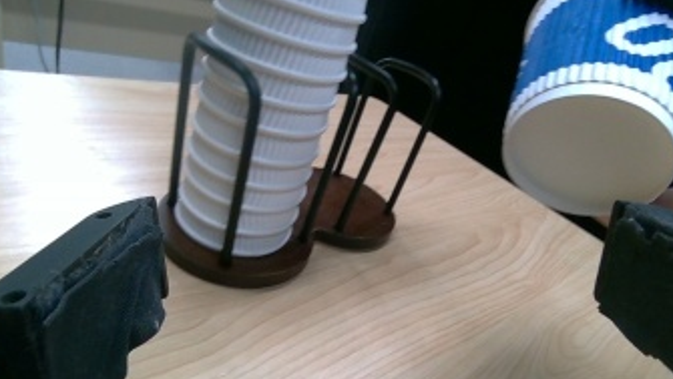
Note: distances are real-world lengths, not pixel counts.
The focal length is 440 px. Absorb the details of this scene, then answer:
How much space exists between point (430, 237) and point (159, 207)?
0.231 meters

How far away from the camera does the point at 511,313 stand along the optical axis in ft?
1.084

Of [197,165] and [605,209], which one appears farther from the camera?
[197,165]

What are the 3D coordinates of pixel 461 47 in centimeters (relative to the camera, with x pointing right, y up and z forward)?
(33.0, 37.7, 117.0)

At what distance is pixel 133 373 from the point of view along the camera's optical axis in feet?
0.629

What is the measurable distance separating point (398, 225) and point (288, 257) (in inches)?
5.57

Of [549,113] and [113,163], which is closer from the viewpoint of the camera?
[549,113]

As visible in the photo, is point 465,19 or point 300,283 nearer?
point 300,283

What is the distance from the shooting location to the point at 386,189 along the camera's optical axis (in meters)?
0.453

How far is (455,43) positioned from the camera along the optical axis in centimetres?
119.3

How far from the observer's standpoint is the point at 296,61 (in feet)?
0.703

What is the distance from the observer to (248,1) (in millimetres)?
206

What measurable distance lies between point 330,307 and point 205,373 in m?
0.090

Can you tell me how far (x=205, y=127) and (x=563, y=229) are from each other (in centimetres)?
45.5

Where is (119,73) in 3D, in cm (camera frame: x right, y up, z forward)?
(-103.7, 55.5, 209.4)

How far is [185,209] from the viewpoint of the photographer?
0.269m

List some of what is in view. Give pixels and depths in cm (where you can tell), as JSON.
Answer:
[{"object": "rack", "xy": [352, 207]}, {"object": "held cup", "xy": [603, 95], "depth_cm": 14.1}]

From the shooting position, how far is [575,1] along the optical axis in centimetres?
17.0
